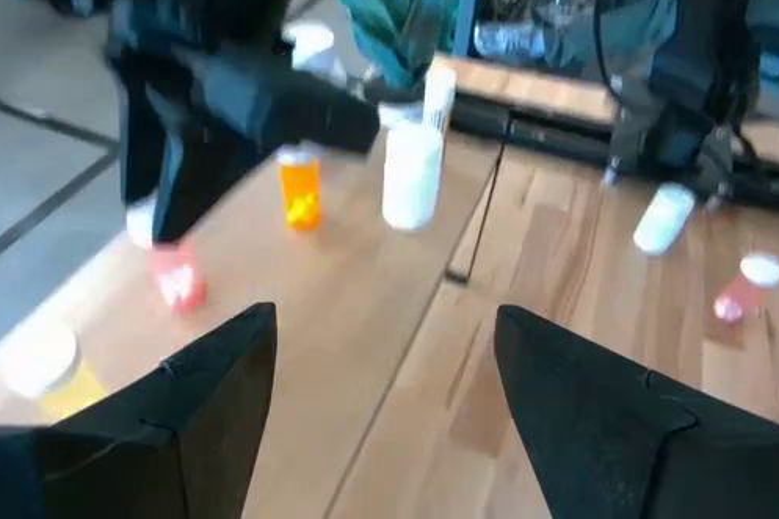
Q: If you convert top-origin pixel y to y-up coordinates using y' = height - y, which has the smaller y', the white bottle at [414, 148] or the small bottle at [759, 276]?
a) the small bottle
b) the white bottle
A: a
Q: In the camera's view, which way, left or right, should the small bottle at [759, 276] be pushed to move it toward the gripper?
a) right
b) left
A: b
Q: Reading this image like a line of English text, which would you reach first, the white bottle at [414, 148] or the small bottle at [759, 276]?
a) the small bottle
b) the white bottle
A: b
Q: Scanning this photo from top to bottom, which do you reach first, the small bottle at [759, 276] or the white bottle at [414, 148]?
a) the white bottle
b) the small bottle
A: a
